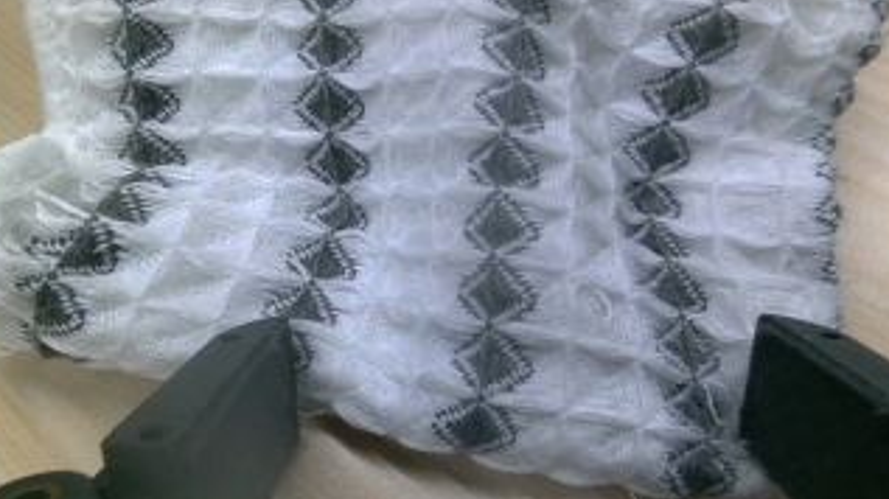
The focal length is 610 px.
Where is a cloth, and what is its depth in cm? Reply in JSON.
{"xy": [461, 192], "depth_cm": 8.7}
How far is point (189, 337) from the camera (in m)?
0.085
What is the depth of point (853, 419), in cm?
6.7
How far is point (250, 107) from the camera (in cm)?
9.7
